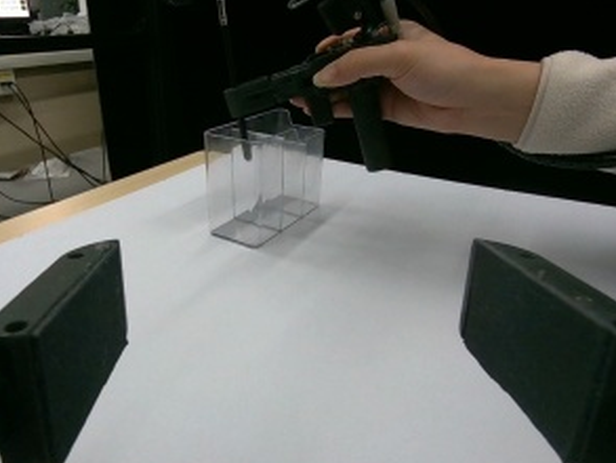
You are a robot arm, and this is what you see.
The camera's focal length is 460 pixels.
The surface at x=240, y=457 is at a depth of 22.8 centimeters.
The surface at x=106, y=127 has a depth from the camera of 162.7 centimeters.
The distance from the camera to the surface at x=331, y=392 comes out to 27.3 centimeters.
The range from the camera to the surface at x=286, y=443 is 23.8 centimeters.
